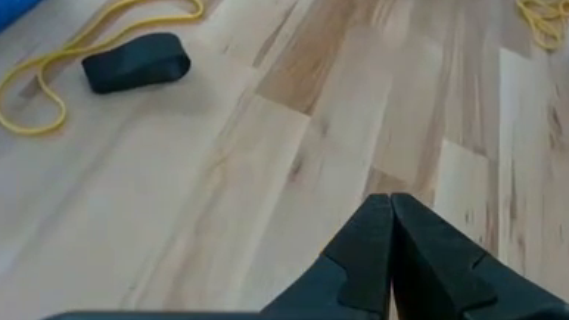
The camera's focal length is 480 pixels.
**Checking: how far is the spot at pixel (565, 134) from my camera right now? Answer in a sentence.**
The depth of the spot at pixel (565, 134) is 13.8 in.

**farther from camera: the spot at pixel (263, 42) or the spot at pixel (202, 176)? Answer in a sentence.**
In terms of distance to the camera, between the spot at pixel (263, 42) and the spot at pixel (202, 176) the larger belongs to the spot at pixel (263, 42).

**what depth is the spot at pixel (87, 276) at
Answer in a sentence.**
The spot at pixel (87, 276) lies at roughly 8.5 in from the camera.

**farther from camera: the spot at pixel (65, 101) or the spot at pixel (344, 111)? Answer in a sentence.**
From the camera's viewpoint, the farther of the spot at pixel (65, 101) and the spot at pixel (344, 111) is the spot at pixel (344, 111).

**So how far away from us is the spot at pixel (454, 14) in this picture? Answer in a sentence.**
The depth at the spot at pixel (454, 14) is 16.3 in.

